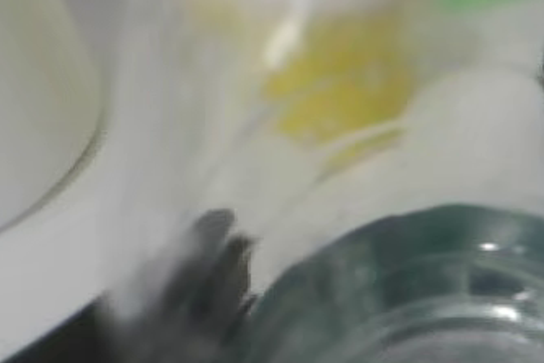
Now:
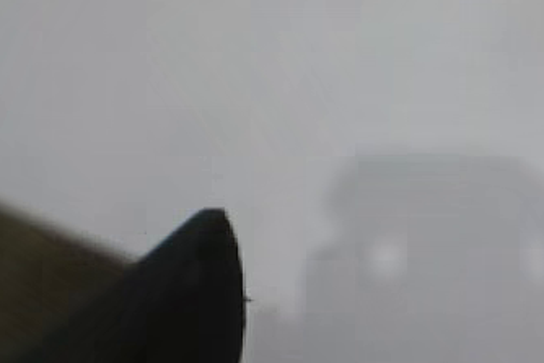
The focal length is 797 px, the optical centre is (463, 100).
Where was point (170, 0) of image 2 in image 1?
out of view
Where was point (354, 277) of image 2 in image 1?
out of view
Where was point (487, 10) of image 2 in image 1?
out of view
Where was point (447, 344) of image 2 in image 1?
out of view
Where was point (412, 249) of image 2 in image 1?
out of view
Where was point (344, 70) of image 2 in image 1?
out of view
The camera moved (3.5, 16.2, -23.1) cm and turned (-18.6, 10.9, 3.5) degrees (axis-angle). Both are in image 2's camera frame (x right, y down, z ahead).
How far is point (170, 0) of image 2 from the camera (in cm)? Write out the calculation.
Same point in image 1: out of view, so can't triangulate
Depth: about 34.3 cm
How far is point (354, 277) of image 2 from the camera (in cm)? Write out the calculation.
Same point in image 1: out of view, so can't triangulate
Depth: about 29.8 cm
